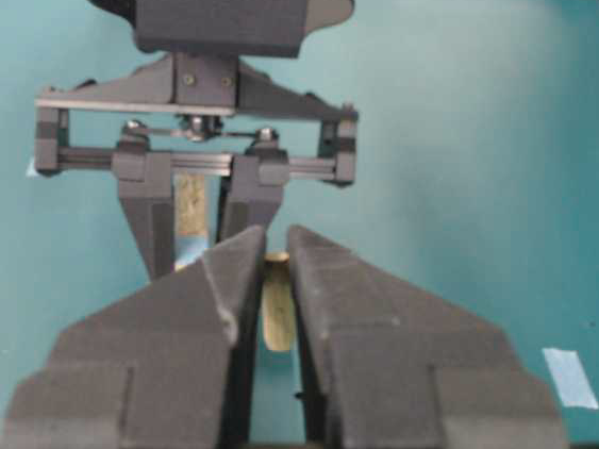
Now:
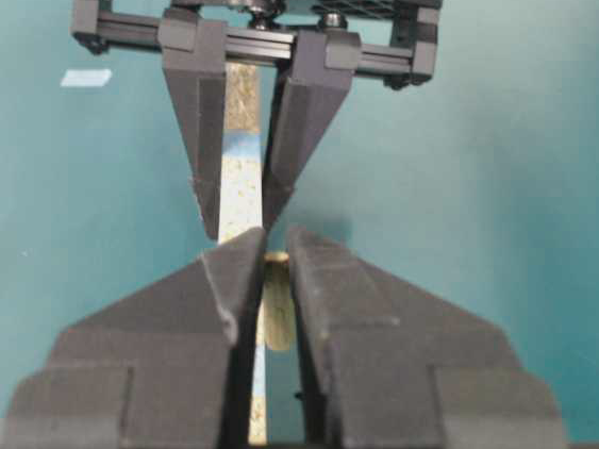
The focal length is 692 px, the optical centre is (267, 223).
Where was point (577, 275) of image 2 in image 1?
hidden
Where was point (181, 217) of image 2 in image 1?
hidden
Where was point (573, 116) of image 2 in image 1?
[493, 172]
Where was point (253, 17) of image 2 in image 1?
[195, 142]
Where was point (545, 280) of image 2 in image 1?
hidden
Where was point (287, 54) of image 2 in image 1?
[227, 172]
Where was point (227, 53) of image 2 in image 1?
[174, 172]
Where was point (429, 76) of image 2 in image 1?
[351, 181]
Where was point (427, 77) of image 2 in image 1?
[349, 182]
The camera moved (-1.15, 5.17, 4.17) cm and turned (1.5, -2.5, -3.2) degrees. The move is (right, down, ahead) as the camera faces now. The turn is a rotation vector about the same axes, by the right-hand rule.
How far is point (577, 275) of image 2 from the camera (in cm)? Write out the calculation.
In image 1: hidden, so can't triangulate
Depth ≈ 30.9 cm
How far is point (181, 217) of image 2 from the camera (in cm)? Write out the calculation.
In image 1: hidden, so can't triangulate
Depth ≈ 32.4 cm
